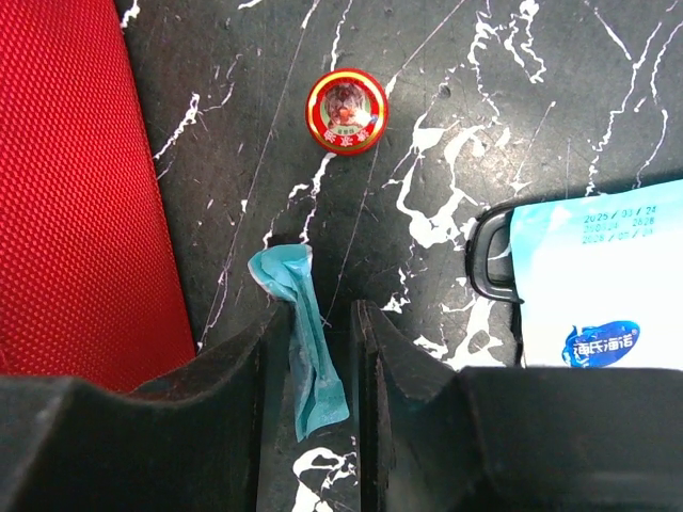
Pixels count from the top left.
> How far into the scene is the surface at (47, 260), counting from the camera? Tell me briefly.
Estimated at 0.099 m.
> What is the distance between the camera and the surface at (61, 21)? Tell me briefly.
Roughly 0.110 m from the viewpoint.
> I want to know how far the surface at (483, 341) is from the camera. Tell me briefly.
About 0.151 m.
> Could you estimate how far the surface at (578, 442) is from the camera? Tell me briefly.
Estimated at 0.031 m.
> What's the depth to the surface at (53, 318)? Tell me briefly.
Roughly 0.100 m.
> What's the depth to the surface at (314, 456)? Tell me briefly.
0.172 m.
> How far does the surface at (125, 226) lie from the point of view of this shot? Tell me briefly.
Roughly 0.126 m.
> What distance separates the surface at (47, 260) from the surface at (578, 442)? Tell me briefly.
Estimated: 0.112 m.
